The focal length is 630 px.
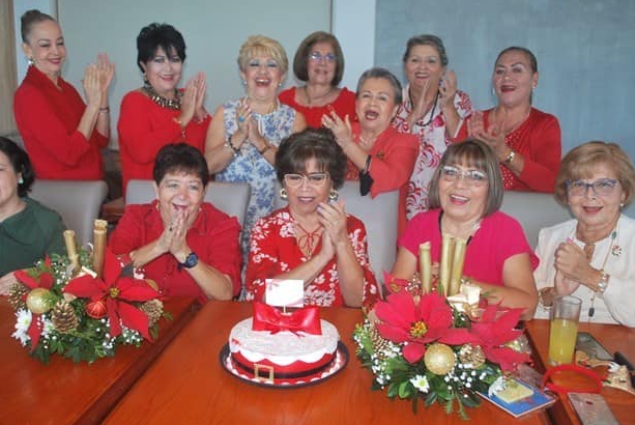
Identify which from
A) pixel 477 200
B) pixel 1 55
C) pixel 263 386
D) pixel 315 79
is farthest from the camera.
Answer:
pixel 1 55

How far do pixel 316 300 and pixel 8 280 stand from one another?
102cm

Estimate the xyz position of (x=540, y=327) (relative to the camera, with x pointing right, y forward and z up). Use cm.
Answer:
(64, 181, -33)

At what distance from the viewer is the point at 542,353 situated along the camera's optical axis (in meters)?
1.64

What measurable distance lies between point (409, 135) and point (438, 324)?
1471 mm

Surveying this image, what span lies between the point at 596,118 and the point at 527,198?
231 cm

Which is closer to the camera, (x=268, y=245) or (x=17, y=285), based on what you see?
(x=17, y=285)

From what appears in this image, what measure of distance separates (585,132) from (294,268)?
3.07 m

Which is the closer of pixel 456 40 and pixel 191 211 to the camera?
pixel 191 211

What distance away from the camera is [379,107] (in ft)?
8.85

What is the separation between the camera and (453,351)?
4.41 ft

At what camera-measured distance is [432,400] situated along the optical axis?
1.33m

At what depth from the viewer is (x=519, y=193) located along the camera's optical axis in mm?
2436

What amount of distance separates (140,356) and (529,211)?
154 centimetres

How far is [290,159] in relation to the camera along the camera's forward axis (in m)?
2.23

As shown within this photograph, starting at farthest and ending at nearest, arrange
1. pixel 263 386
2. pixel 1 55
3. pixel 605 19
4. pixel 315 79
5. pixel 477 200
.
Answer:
pixel 1 55
pixel 605 19
pixel 315 79
pixel 477 200
pixel 263 386

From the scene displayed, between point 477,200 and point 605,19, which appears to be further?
point 605,19

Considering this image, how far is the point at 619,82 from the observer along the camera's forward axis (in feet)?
14.0

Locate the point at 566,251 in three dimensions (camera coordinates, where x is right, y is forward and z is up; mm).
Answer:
(769, 1956, -120)

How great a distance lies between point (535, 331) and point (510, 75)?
4.96 feet

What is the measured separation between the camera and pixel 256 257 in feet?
7.24

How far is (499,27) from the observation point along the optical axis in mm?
4349

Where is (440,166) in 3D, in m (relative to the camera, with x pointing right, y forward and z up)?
(0.42, 2.13, 0.16)
